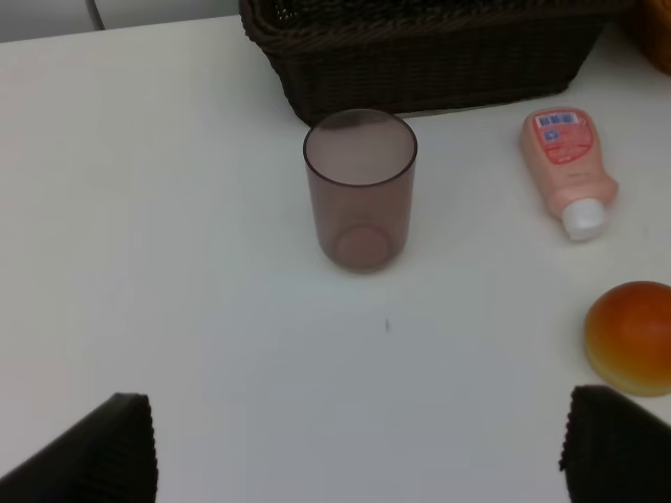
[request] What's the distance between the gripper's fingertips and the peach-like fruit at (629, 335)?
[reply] 274 mm away.
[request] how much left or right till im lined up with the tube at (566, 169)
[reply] Should be 155 mm to the right.
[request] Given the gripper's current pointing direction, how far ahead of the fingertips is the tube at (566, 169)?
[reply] Approx. 328 mm.
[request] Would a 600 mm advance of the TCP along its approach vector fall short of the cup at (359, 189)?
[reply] No
